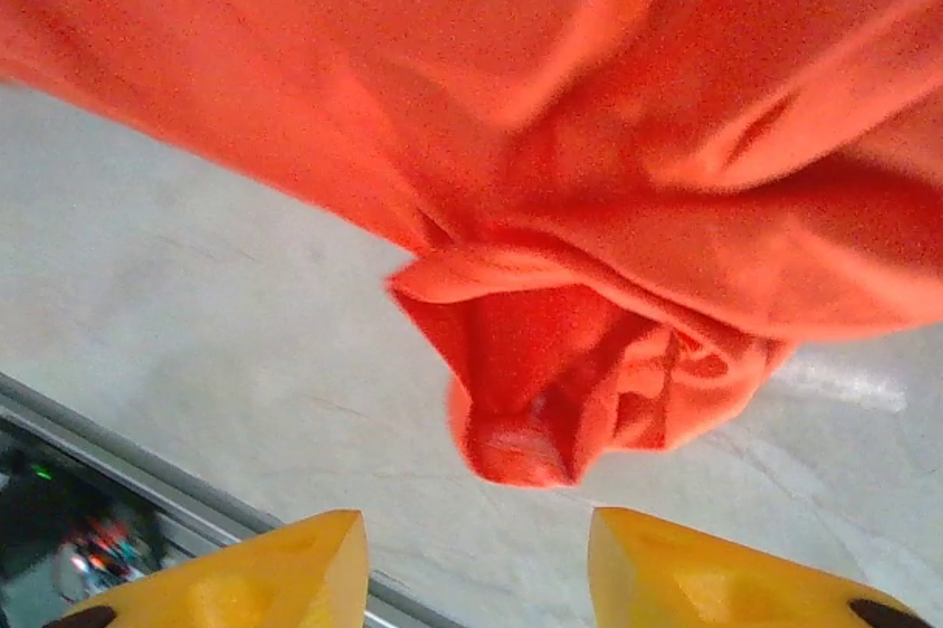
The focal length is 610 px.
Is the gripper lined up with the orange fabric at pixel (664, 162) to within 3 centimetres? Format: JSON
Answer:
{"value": false}
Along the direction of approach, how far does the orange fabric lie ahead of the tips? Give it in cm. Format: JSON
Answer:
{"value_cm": 8}
